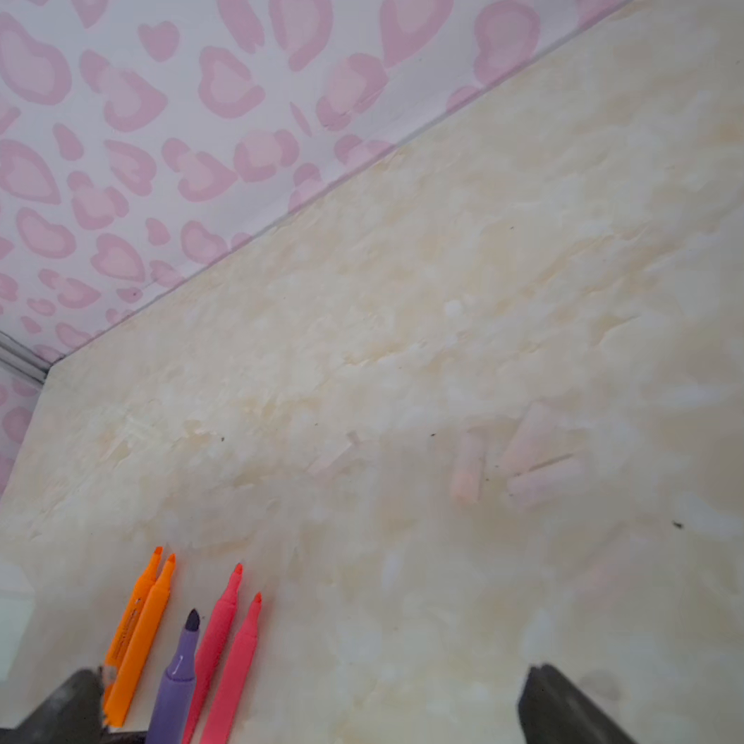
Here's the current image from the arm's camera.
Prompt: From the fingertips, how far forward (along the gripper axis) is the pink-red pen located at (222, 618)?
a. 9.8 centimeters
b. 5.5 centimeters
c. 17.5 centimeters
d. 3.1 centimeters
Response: c.

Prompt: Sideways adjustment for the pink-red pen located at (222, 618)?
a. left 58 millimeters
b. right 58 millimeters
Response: a.

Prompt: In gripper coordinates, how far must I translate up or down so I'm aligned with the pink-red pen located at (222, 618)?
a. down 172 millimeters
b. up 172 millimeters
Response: a.

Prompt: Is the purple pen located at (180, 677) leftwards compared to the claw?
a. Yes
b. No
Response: a.

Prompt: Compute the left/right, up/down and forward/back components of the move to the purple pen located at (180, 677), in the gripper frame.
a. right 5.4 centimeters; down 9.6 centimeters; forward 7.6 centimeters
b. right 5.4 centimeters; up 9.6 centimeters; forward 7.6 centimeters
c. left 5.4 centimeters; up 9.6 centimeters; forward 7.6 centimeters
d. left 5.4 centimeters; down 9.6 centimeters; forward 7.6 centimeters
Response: d.

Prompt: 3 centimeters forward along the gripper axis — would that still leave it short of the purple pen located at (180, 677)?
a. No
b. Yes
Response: b.

